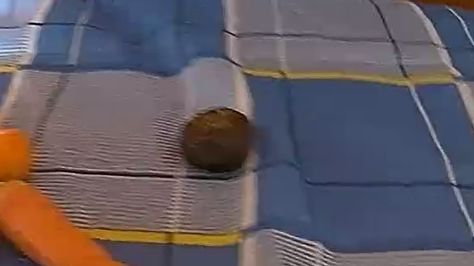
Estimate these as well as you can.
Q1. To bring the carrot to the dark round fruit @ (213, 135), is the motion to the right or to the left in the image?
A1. right

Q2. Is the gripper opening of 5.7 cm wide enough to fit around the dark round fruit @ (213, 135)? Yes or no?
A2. yes

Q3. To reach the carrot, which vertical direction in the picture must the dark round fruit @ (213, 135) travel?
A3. down

